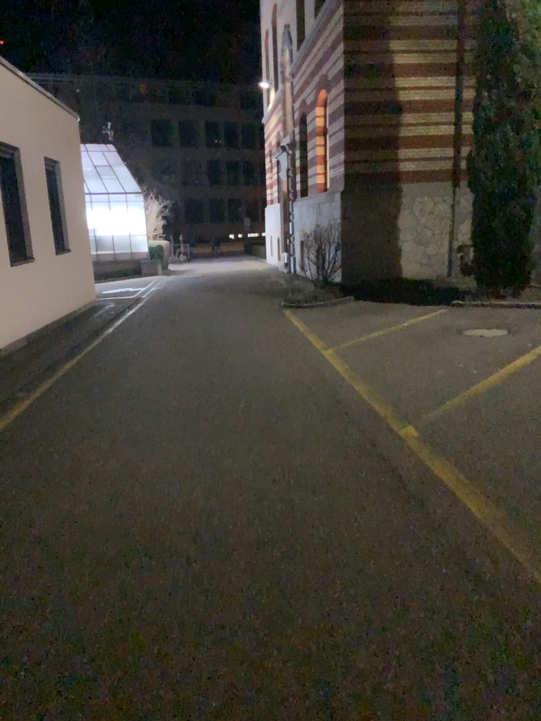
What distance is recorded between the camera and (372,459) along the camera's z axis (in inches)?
155

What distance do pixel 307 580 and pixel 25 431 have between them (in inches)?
126

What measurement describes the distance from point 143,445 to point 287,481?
4.28ft

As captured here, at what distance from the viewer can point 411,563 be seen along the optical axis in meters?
2.69

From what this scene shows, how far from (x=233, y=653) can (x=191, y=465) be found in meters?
1.91

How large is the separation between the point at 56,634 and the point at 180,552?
706mm

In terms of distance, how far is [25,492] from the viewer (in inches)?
146

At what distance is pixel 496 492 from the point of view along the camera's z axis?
10.9 ft

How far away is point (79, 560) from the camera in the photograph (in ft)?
9.43

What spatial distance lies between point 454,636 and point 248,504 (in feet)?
4.76

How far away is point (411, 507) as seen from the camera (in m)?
3.23

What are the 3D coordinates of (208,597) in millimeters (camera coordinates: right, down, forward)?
(-258, 1038, 2529)

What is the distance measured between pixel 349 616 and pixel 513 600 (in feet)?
2.17

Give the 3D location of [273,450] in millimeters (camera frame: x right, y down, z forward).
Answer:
(28, 691, 4195)

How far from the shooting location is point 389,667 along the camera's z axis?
6.77 feet

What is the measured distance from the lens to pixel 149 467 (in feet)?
13.1

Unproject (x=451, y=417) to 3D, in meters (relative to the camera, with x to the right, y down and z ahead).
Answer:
(1.41, 0.50, 4.61)

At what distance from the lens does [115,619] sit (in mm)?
2414
